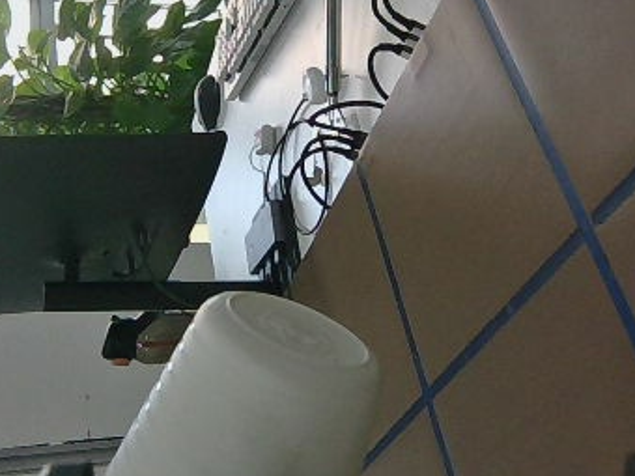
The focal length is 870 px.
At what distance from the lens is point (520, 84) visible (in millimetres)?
573

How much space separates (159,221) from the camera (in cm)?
114.4

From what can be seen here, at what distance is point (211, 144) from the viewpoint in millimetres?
1025

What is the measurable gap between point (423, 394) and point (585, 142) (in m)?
0.279

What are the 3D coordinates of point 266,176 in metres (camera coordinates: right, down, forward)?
(-0.076, -0.091, 1.283)

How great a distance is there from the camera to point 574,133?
0.524 meters

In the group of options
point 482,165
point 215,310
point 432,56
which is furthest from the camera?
point 432,56

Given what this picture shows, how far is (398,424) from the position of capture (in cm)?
75.4

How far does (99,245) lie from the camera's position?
1160 millimetres

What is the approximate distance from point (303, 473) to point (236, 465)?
0.066 feet

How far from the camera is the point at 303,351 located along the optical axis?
0.900 ft

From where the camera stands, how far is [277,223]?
1.200m

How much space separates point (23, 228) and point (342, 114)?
0.430m

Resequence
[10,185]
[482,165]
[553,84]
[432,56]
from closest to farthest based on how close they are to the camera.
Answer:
[553,84] → [482,165] → [432,56] → [10,185]

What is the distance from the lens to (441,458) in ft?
2.250

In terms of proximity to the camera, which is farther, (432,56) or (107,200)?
(107,200)

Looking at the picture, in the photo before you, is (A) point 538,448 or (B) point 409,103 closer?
(A) point 538,448

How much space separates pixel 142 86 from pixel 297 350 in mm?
2791

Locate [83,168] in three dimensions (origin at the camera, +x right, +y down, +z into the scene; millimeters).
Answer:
(-276, -81, 1011)

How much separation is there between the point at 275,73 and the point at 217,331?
3.378 ft

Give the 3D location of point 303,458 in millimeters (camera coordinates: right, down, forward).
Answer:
(-4, 64, 261)

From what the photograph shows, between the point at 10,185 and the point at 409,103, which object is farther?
the point at 10,185

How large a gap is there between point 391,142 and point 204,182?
1.306 ft
